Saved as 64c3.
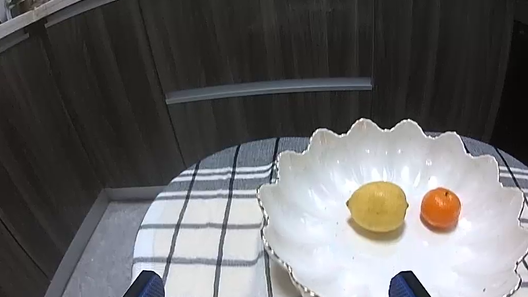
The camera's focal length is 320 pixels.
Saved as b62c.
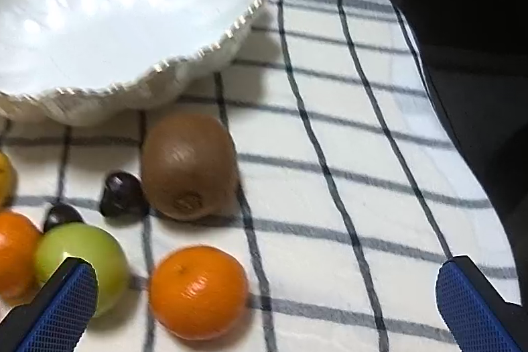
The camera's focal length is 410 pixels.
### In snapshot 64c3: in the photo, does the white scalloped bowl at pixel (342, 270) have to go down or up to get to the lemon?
Up.

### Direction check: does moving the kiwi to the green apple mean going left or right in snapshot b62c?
Left.

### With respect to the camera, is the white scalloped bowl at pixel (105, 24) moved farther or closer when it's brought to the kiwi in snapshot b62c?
Closer.

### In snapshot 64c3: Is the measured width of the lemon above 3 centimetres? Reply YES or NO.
YES.

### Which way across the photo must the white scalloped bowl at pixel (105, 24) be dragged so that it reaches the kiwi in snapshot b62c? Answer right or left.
Right.

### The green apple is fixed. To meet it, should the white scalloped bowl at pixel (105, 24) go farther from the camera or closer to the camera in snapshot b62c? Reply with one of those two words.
Closer.

